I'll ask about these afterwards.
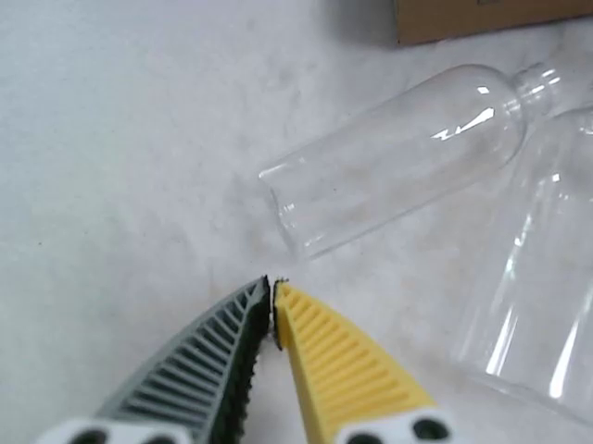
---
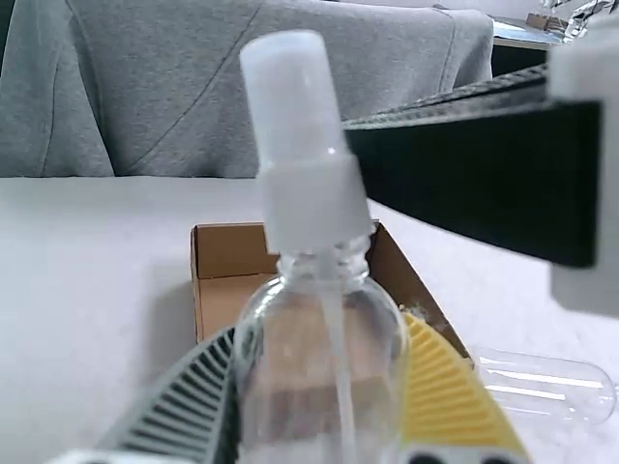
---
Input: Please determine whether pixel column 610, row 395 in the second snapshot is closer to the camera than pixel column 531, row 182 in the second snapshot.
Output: No
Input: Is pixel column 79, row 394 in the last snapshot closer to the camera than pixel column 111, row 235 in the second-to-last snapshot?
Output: No
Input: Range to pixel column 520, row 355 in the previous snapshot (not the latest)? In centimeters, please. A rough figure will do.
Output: About 14 centimetres
